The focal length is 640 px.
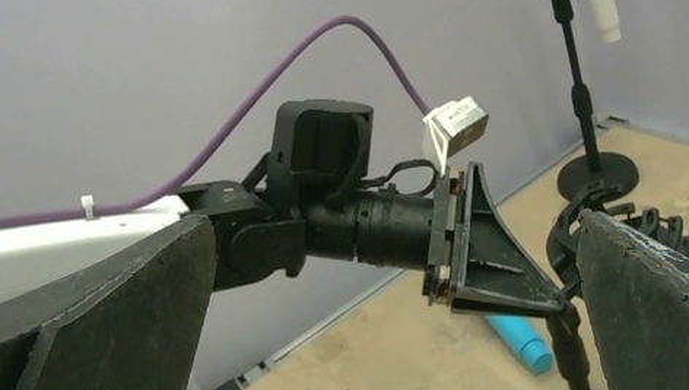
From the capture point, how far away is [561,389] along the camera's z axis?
24.07 inches

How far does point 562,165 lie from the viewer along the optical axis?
3.072 ft

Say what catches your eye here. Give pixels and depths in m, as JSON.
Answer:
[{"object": "blue microphone", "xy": [518, 343], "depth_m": 0.649}]

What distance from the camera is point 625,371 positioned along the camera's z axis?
0.12 meters

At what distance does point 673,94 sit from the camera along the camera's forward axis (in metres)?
0.86

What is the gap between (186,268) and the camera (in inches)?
5.25

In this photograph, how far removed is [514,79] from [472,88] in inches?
3.17

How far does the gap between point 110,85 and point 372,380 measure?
0.43 m

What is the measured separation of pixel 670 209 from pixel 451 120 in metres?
0.43

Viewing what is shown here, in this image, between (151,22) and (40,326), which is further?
(151,22)

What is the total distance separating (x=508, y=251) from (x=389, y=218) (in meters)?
0.09

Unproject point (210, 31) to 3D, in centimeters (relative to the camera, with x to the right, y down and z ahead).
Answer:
(-14.8, -18.3, 71.1)

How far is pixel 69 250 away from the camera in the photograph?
392 mm

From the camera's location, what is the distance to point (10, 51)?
2.078ft

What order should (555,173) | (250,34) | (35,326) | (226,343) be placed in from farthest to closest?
1. (555,173)
2. (226,343)
3. (250,34)
4. (35,326)

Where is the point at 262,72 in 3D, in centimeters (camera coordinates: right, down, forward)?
(-9.6, -14.5, 75.1)

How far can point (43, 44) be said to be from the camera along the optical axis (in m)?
0.64

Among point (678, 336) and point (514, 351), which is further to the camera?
point (514, 351)
